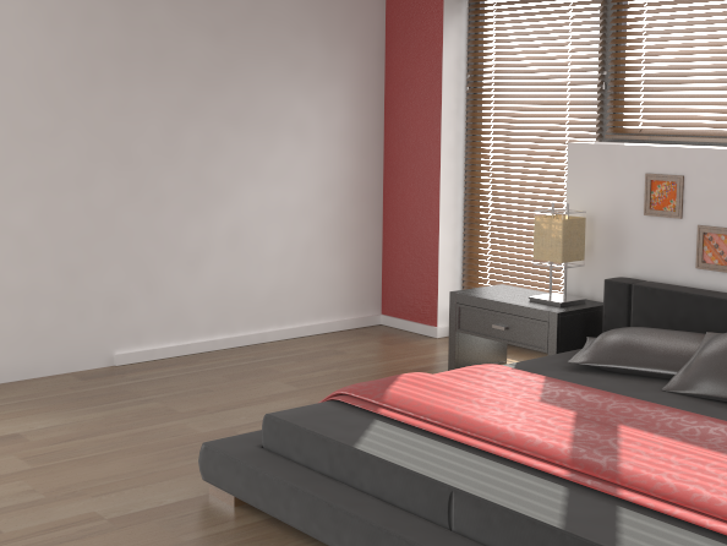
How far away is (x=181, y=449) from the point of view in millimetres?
4382

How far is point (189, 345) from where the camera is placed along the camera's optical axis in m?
5.99

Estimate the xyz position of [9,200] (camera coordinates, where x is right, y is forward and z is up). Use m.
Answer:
(-1.74, 5.21, 0.36)

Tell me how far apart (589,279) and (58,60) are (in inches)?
114

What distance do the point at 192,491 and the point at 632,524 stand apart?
5.42ft

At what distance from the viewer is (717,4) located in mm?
5222

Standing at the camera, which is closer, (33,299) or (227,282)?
(33,299)

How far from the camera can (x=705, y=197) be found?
16.6 ft

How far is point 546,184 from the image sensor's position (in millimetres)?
6088

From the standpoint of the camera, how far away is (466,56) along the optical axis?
641 centimetres

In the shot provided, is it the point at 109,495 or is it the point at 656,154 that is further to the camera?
the point at 656,154

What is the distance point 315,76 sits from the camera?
6362 mm

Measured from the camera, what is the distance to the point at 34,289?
5.36 m

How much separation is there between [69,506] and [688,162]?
314 cm

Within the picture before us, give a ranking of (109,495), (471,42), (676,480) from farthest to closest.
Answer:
(471,42) → (109,495) → (676,480)

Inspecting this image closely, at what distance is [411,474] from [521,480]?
32 cm

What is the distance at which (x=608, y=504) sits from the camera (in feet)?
10.0

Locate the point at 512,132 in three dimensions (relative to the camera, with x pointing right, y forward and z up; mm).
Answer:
(844, 6232, 800)

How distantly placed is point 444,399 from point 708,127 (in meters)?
2.27

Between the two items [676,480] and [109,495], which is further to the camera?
[109,495]

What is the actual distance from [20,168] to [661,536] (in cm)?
360

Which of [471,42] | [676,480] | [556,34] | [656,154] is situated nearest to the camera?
[676,480]

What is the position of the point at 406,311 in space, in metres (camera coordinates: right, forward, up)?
(0.26, 6.77, -0.24)
